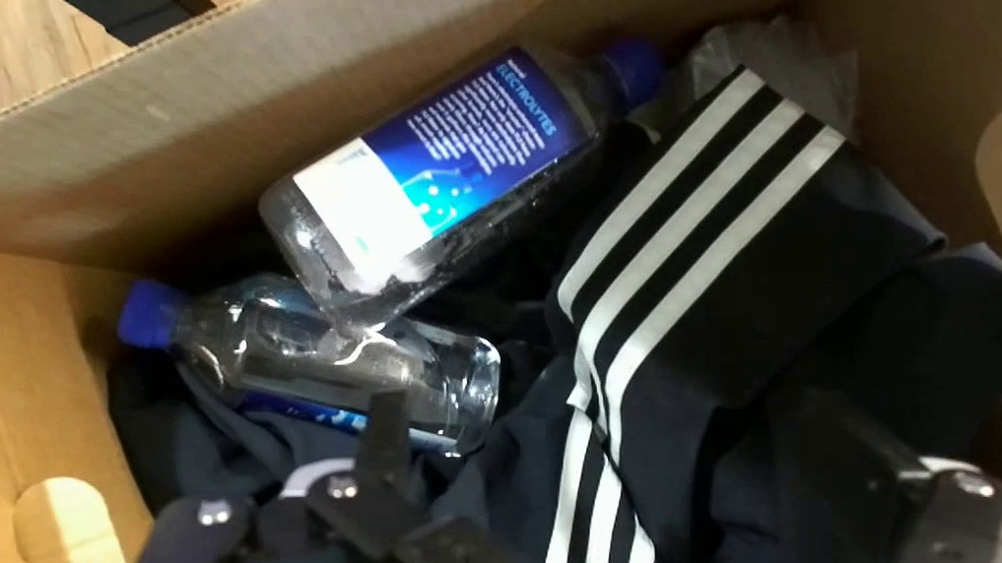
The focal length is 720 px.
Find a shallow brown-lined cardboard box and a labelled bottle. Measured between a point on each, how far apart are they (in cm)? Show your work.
Shallow brown-lined cardboard box: at (2, 228), depth: about 28.6 cm
Labelled bottle: at (418, 199), depth: about 26.5 cm
Difference across the image: about 16.6 cm
Depth difference = 28.6 - 26.5 = 2.1 cm
Straight-line distance = sqrt(difference across the image^2 + depth difference^2) = sqrt(16.6^2 + 2.1^2) = 16.7 cm
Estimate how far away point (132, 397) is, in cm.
34.1
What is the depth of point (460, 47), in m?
0.285
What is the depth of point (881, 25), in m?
0.297
